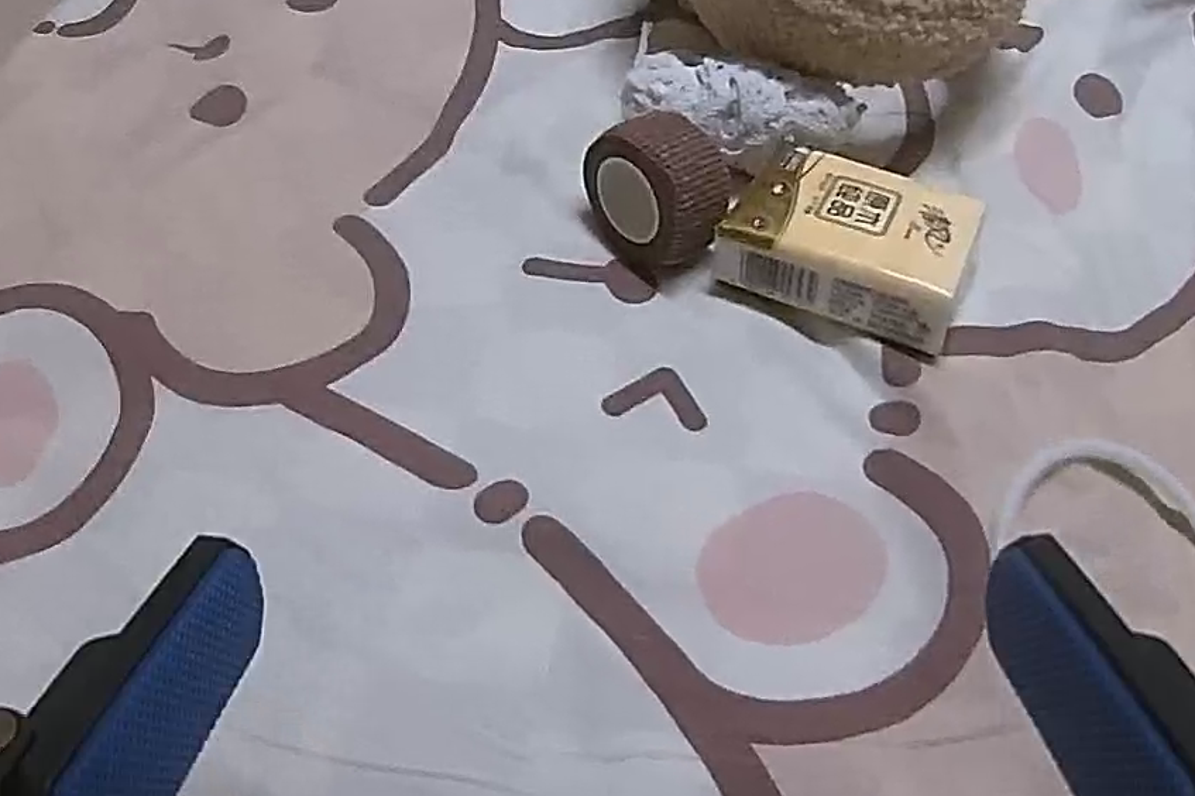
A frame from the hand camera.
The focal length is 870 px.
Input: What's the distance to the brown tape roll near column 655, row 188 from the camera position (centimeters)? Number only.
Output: 25.7
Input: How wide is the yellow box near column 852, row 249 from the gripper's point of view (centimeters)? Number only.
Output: 7.2
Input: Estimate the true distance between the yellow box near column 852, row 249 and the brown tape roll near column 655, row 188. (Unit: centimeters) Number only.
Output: 6.1
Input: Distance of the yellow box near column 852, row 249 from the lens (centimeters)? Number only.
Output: 24.2
